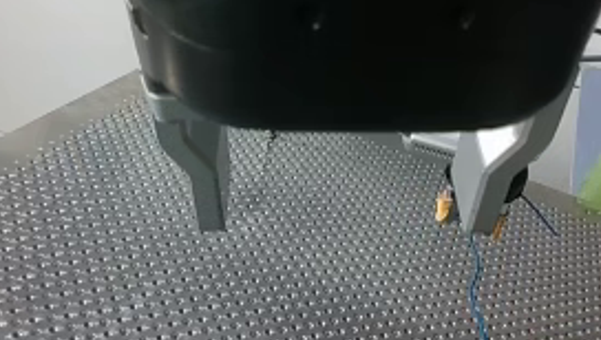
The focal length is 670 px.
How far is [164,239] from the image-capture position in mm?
707

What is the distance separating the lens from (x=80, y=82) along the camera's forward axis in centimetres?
182.8

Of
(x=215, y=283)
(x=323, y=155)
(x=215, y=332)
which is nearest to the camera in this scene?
(x=215, y=332)

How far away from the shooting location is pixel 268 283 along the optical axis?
2.246 ft

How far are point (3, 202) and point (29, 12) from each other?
125.3 cm

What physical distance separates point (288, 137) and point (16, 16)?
1185 millimetres

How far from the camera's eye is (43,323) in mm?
572

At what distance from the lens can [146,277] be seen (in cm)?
65.1

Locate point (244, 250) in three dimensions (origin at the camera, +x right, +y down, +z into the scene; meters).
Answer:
(-0.061, 0.087, 0.723)

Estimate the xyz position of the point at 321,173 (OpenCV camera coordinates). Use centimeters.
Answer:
(2.8, 0.5, 90.4)

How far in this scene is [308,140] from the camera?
0.975 metres

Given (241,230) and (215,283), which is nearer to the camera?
(215,283)

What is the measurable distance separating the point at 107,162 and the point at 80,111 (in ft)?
0.419

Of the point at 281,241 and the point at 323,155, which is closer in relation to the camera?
the point at 281,241

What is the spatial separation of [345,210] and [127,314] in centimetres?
32.6

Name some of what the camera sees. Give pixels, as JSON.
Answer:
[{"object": "cable", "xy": [476, 305]}]

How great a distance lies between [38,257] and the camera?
641mm

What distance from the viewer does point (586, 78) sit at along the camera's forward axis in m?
1.334
